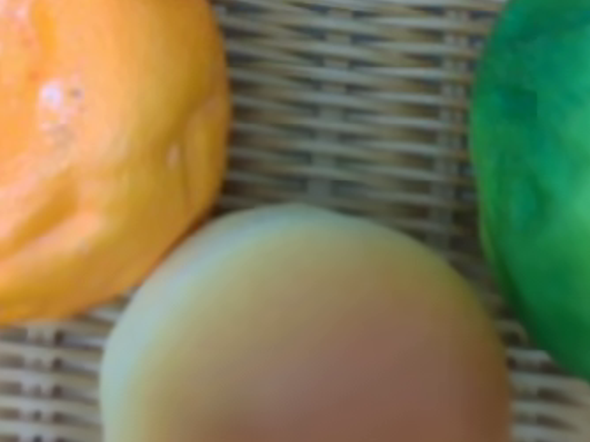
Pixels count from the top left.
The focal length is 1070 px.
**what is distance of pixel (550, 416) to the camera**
about 22.2 cm

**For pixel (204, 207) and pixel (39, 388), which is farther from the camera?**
pixel (39, 388)

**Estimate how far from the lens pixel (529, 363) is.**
about 22.2 cm

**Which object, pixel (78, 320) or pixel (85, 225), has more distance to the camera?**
pixel (78, 320)

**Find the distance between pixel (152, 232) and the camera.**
about 16.8 cm

